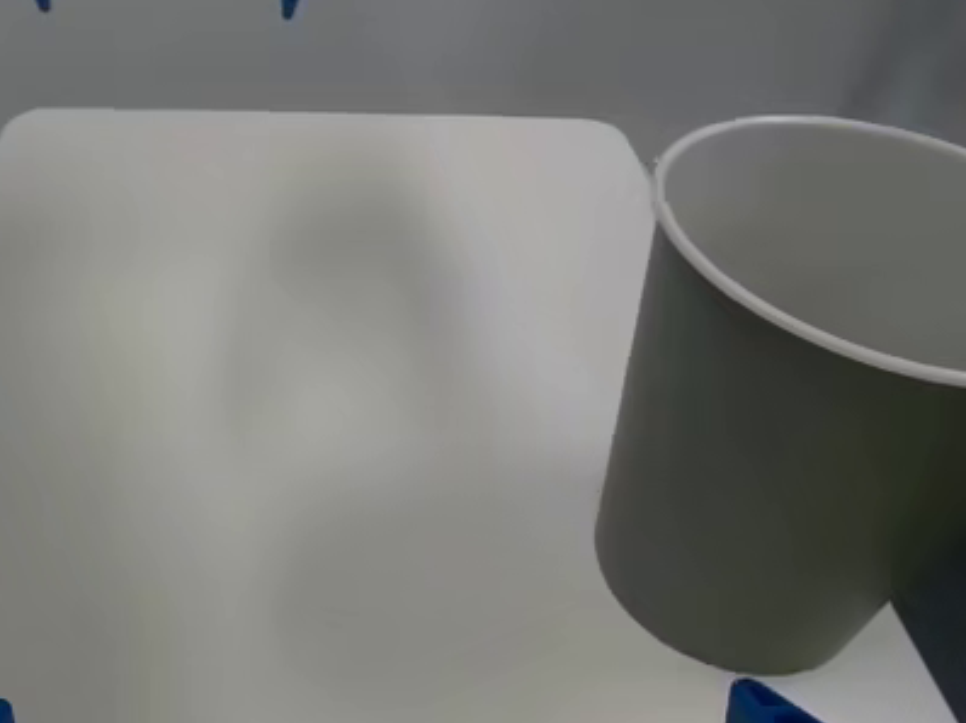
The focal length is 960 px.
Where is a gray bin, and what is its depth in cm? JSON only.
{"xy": [797, 399], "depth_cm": 36.8}
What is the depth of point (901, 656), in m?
0.52
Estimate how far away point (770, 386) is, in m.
0.37
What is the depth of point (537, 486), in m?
0.60
